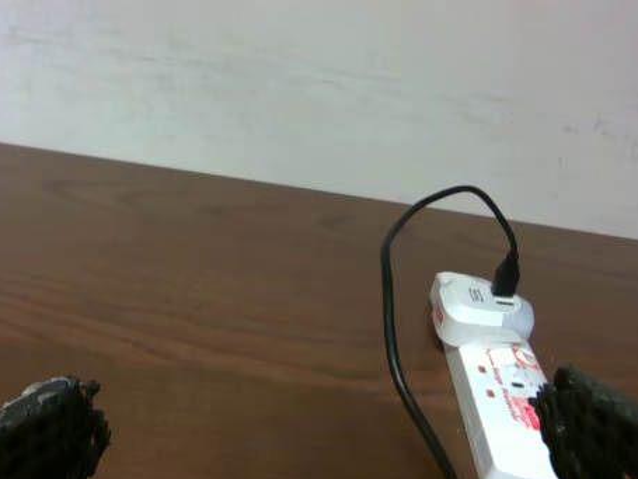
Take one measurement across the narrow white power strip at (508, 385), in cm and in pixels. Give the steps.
Actual size ≈ 6.3 cm
Edge pixels: (457, 395), (544, 379)
Size in the image = √((544 − 457)² + (395 − 379)²) = 88 px
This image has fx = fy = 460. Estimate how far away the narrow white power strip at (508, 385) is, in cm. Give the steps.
Distance from the camera = focal length × actual size / size in the image = 460 × 6.3 / 88 = 32.9 cm
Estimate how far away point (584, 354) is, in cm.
39.7
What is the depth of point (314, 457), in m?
0.277
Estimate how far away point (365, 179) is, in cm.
61.6
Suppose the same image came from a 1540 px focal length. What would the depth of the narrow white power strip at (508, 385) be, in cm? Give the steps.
Distance from the camera = focal length × actual size / size in the image = 1540 × 6.3 / 88 = 110.2 cm
